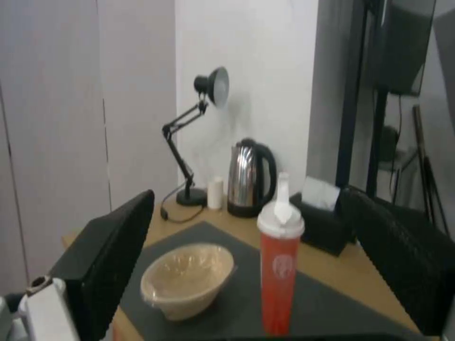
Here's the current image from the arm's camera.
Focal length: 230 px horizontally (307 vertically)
The bowl less wide than 40 centimetres? Return a boolean. -> True
The red cup and the bowl: which one is nearer to the camera? -> The red cup is in front.
